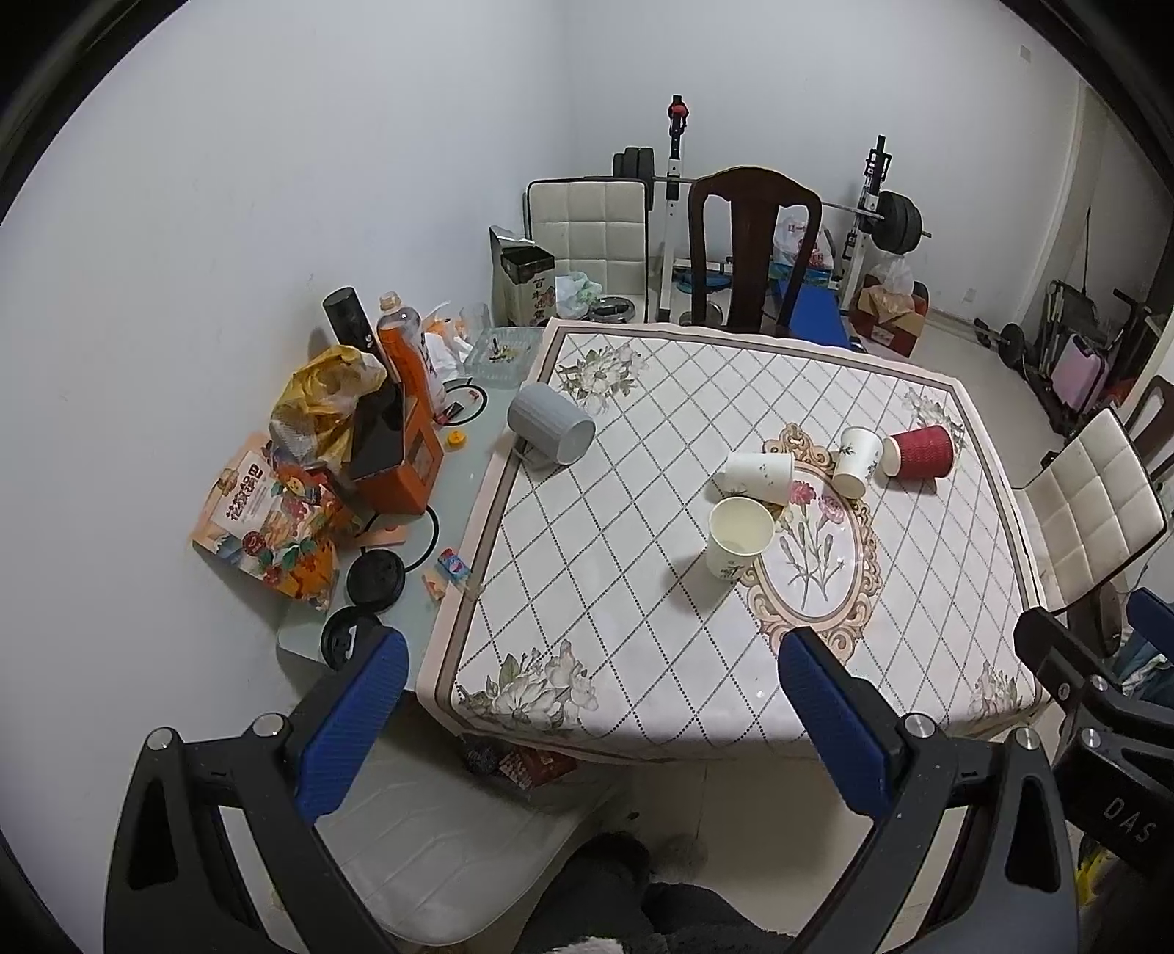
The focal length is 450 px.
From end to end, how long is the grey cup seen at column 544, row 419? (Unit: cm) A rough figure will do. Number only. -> 12
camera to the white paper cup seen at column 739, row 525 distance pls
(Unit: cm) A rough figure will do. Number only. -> 47
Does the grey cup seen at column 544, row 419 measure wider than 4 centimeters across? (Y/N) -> Y.
